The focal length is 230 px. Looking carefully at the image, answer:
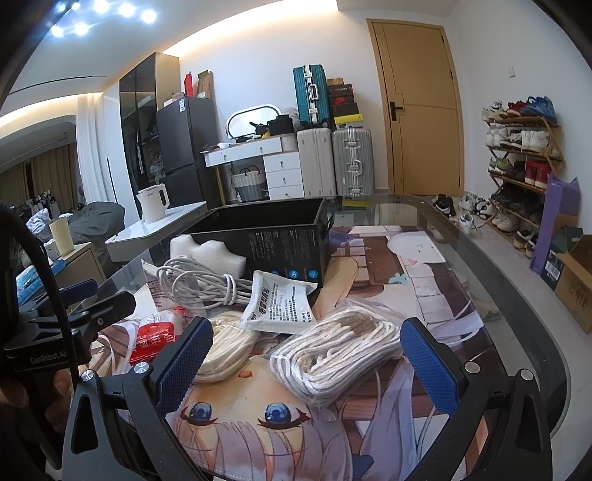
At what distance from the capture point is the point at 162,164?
2.090 m

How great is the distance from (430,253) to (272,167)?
1945 mm

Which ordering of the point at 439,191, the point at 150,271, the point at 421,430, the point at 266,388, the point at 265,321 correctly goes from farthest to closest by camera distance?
the point at 439,191, the point at 150,271, the point at 265,321, the point at 266,388, the point at 421,430

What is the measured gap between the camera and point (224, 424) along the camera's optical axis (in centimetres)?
11.4

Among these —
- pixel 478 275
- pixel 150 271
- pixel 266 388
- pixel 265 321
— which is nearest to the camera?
pixel 266 388

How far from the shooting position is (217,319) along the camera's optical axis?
188 mm

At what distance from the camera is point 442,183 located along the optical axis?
2.116 m

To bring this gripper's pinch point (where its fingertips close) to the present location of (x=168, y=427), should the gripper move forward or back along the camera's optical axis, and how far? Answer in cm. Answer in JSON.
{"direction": "back", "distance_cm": 9.0}

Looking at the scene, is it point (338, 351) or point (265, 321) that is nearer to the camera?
point (338, 351)

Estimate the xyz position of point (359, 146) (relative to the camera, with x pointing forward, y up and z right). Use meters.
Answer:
(1.714, 0.923, 0.442)

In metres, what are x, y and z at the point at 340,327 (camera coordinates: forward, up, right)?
(0.166, -0.054, 0.025)

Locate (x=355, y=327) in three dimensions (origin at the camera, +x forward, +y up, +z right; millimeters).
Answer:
(166, -54, 37)

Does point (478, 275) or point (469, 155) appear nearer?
point (478, 275)

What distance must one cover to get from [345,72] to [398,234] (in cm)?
234.5

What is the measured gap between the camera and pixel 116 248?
1020 millimetres

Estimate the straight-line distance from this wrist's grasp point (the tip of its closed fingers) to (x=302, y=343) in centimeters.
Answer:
3.6

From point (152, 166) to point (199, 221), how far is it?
286.4 centimetres

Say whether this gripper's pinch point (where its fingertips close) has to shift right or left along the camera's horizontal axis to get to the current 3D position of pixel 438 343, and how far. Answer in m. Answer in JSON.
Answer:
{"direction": "right", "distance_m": 0.053}

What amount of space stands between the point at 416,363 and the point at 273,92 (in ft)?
8.645

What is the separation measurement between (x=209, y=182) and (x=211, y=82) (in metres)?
1.317

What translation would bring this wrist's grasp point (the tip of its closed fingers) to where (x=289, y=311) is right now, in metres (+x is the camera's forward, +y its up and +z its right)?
(0.066, -0.011, -0.017)

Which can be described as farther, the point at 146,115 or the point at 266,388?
the point at 146,115

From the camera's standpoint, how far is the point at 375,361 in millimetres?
142

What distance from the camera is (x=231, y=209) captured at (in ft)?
1.144

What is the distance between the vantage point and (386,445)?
0.093 meters

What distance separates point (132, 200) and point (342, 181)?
9.220 feet

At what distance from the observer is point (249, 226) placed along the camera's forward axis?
0.359 meters
